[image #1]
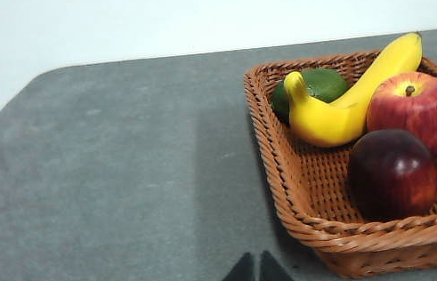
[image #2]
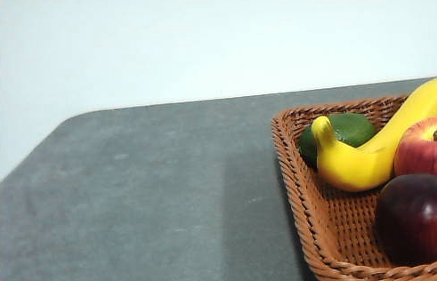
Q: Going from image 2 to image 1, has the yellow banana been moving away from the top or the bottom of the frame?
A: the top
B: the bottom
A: B: the bottom
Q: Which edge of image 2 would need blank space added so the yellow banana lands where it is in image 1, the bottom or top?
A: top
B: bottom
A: B: bottom
